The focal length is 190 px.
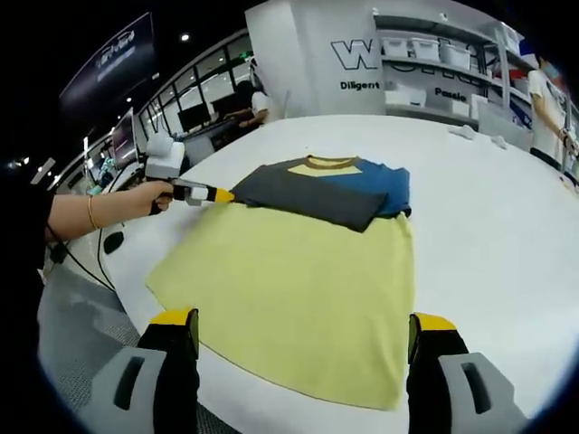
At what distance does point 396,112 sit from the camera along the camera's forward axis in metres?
1.818

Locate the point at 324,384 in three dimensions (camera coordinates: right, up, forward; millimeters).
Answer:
(20, -131, 117)

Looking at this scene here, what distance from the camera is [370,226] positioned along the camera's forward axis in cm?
24.5

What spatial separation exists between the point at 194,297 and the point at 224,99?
12.597 feet

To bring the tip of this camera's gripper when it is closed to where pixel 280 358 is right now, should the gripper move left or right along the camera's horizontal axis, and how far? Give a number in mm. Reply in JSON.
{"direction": "left", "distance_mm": 28}

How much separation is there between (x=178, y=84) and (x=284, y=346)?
5.454 metres

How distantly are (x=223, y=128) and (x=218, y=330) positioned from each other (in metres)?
2.338

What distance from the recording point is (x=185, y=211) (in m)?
0.390

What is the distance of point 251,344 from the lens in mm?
157

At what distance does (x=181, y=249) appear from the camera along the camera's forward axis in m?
0.285

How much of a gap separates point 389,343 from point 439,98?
2.817 meters

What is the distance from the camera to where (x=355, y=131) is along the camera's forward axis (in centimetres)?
61.8

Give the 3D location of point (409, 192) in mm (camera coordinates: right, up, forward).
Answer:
(191, 60, 291)

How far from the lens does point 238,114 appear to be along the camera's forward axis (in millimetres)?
1967

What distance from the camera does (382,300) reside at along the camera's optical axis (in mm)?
166

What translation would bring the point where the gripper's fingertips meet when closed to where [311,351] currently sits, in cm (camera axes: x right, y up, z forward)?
(-0.1, -5.6, 1.6)

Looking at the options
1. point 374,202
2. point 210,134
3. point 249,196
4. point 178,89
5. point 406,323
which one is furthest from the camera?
point 178,89

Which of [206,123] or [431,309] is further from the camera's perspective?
[206,123]

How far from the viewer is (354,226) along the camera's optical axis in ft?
0.814

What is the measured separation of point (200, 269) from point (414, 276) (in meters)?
0.275

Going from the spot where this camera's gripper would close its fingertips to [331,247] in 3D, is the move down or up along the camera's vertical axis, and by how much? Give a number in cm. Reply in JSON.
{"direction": "up", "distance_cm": 3.0}

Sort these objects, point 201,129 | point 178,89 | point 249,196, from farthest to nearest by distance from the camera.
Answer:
point 178,89, point 201,129, point 249,196

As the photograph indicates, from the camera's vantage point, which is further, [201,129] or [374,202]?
[201,129]

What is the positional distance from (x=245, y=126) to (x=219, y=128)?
329mm

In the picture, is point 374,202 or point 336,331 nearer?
point 336,331

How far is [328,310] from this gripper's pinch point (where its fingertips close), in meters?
0.054

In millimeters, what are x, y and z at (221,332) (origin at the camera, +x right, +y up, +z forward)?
(-84, -113, 169)
